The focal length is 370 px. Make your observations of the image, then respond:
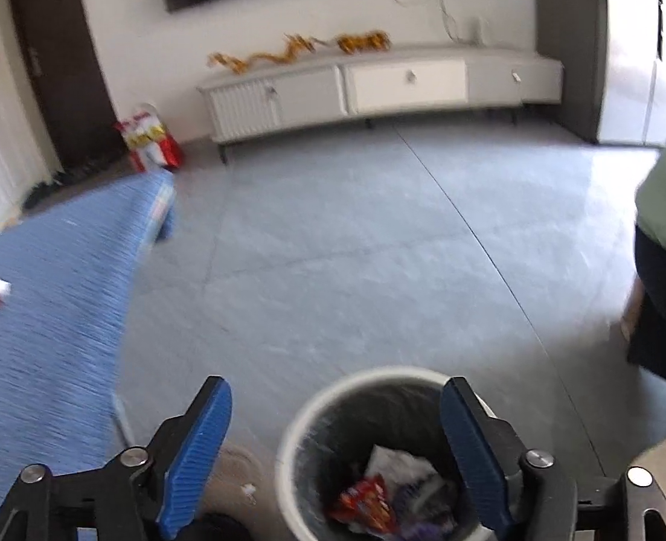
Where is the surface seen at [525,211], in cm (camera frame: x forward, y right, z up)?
(108.4, 61.9, 19.5)

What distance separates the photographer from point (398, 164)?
56.00 inches

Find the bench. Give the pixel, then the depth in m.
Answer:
(44,334), 0.259 m

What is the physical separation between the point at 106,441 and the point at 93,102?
9.262 feet

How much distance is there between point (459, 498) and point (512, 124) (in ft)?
5.996

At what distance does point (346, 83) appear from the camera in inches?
59.09

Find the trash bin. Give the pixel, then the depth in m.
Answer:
(295, 485), 0.343 m

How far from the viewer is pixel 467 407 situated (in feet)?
0.302

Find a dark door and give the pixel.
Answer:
(51, 50)

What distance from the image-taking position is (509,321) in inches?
30.11

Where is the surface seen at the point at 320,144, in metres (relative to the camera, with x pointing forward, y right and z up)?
(1.693, -0.060, 0.597)

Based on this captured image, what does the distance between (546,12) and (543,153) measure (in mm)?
915

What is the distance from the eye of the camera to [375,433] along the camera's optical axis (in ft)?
1.486

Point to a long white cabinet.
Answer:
(389, 86)

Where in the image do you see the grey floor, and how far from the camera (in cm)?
[358, 267], 97.7 cm

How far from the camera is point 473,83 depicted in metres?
1.523

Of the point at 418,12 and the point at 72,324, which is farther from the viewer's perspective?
the point at 418,12

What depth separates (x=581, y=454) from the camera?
0.498 m

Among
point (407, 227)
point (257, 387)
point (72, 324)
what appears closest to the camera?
point (72, 324)

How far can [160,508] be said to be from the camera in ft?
0.194

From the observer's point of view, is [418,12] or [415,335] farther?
[418,12]

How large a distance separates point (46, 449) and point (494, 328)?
31.59 inches
